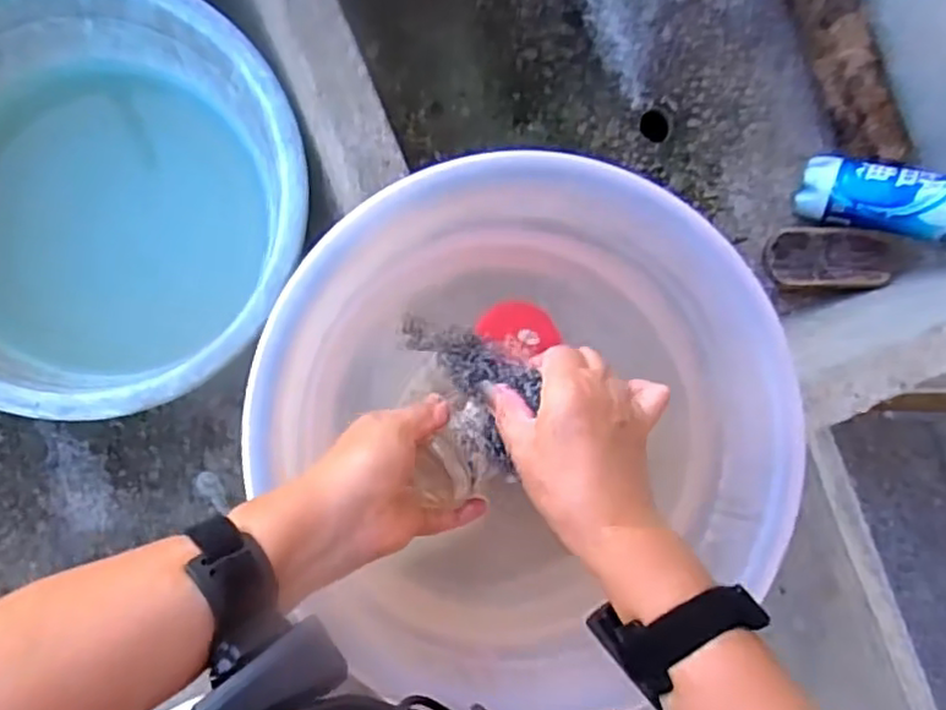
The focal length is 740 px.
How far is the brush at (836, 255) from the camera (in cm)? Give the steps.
Edges: (762, 257), (894, 257)
Physical size across the view: about 13.3 cm
Size in the image = 894 - 762 = 132 px
Depth = focal length * physical size / size in the image = 740 * 13.3 / 132 = 74.6 cm
